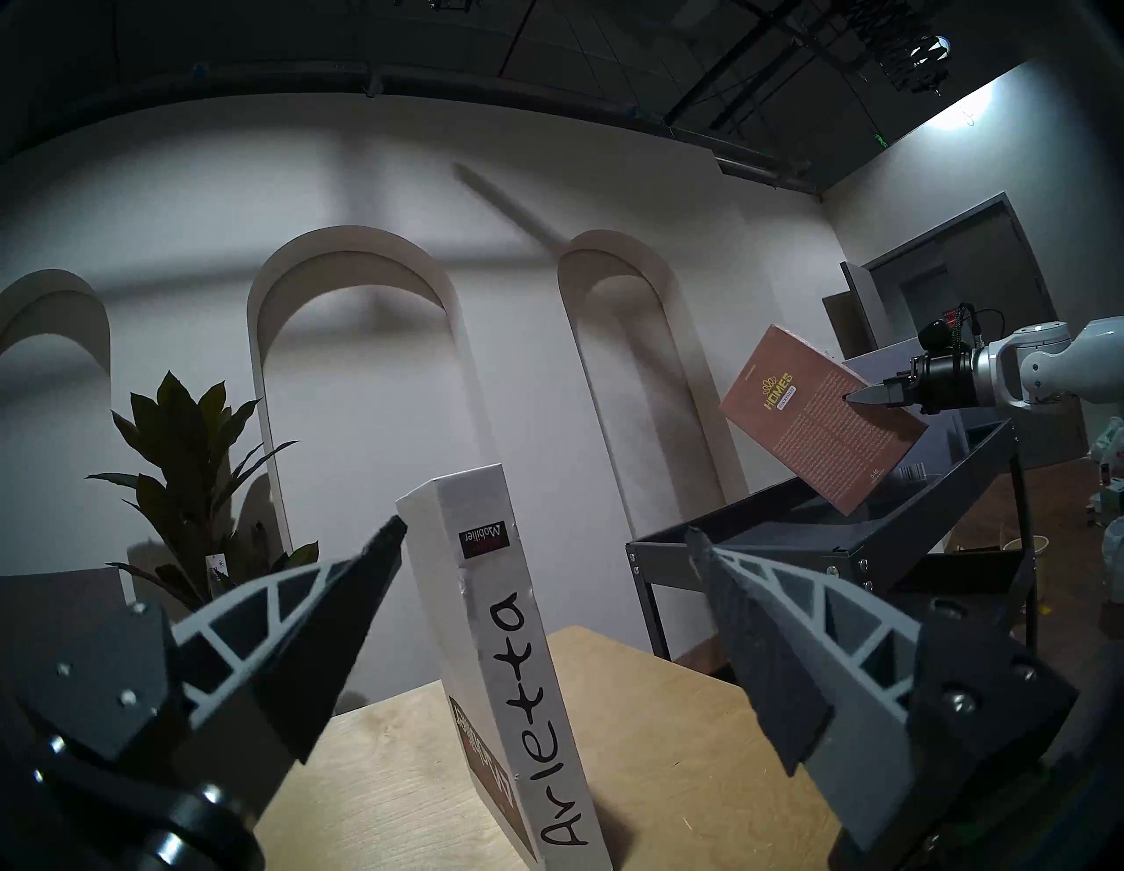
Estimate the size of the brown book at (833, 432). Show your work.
Real size ≈ 27.0 cm
Opposite edges: (743, 368), (888, 472)
Apparent size = √((888 - 743)² + (472 - 368)²) = 178 px
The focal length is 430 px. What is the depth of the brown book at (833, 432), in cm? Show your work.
Distance = focal length · real size / apparent size = 430 · 27.0 / 178 = 65.2 cm
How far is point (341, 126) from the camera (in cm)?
170.0
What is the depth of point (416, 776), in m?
0.374
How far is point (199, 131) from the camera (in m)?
1.417
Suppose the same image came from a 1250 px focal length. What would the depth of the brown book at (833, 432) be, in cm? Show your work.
Distance = focal length · real size / apparent size = 1250 · 27.0 / 178 = 189.6 cm
